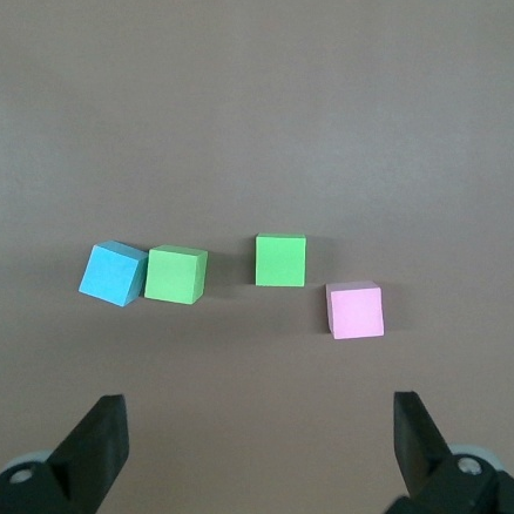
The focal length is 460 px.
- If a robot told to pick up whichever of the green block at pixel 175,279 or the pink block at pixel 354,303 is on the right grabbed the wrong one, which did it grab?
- The green block
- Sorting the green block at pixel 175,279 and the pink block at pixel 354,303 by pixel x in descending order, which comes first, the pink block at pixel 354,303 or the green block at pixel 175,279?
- The pink block
